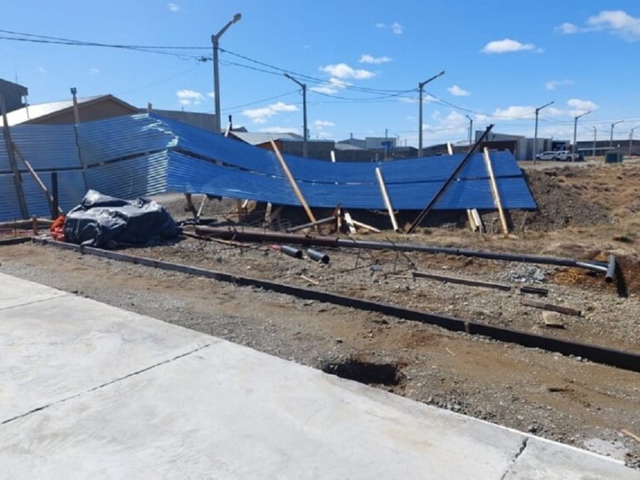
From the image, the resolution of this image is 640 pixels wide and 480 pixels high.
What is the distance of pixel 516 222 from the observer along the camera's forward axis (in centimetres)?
1409

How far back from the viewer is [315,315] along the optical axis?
624 cm

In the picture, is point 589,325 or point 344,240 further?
point 344,240

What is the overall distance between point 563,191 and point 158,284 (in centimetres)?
1371

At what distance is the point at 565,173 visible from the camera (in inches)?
1048

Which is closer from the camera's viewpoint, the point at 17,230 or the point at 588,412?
the point at 588,412

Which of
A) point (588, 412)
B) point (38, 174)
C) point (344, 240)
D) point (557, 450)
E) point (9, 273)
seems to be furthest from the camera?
point (38, 174)

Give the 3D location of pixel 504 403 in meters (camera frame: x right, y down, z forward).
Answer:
(1.47, 1.30, 4.01)

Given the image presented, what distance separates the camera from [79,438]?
11.0ft

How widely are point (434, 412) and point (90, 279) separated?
6.41m

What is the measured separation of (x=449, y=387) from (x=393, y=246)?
5.90 m

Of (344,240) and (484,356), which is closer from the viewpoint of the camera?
(484,356)

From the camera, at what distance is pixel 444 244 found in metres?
11.3

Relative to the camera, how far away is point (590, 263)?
7977 mm

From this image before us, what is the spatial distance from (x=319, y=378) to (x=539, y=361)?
7.28 feet

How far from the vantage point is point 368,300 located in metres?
6.59

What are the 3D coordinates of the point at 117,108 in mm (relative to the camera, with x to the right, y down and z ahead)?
(-11239, -7281, 27516)

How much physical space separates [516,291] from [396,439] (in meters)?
4.61

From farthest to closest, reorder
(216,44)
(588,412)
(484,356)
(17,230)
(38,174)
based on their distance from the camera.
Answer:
(216,44) > (38,174) > (17,230) > (484,356) > (588,412)

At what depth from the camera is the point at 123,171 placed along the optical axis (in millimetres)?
16560

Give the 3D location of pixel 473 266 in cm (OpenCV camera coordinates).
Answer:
(274, 48, 899)

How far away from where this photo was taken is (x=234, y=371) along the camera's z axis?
4407 millimetres

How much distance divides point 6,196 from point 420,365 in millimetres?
15150
